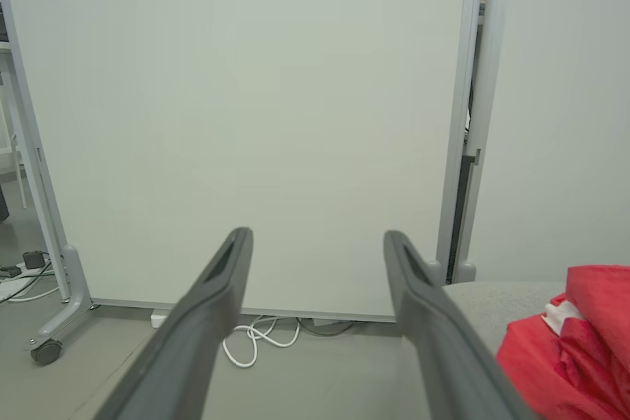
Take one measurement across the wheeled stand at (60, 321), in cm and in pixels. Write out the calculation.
True size ≈ 26.1 cm
Opposite edges: (43, 365), (82, 267)
Size in the image = √((82 - 43)² + (365 - 267)²) = 105 px
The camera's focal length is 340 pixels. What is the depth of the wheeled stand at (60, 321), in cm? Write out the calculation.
Distance = focal length × true size / size in the image = 340 × 26.1 / 105 = 84.5 cm
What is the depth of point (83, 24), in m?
0.701
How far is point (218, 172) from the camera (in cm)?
78.1
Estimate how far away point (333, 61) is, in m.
0.668
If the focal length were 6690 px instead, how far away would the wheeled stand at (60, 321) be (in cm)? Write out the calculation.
Distance = focal length × true size / size in the image = 6690 × 26.1 / 105 = 1662.9 cm
